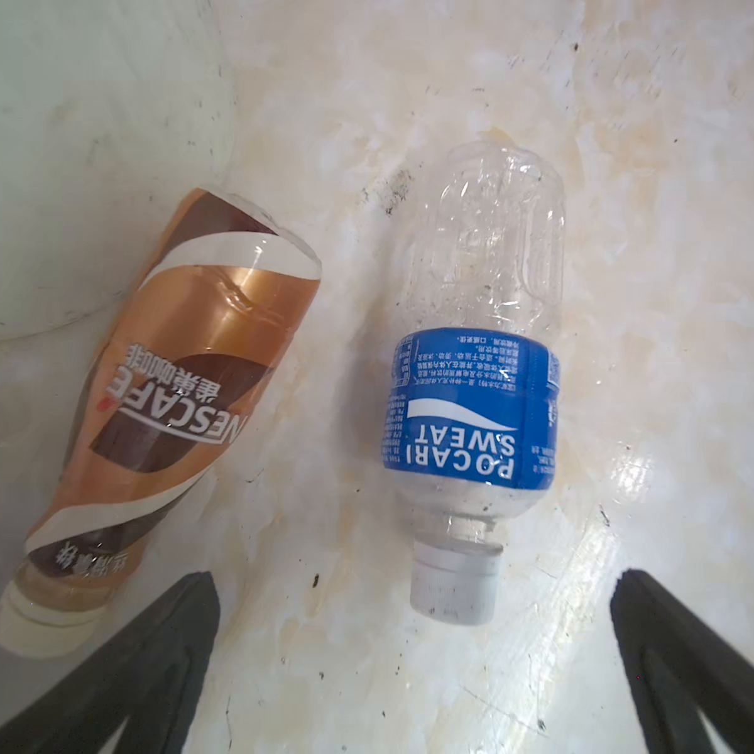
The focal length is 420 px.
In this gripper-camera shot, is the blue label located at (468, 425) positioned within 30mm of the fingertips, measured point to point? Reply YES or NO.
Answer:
NO.
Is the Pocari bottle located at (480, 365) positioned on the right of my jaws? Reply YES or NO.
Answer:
YES.
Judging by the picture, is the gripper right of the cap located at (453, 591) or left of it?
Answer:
Left.
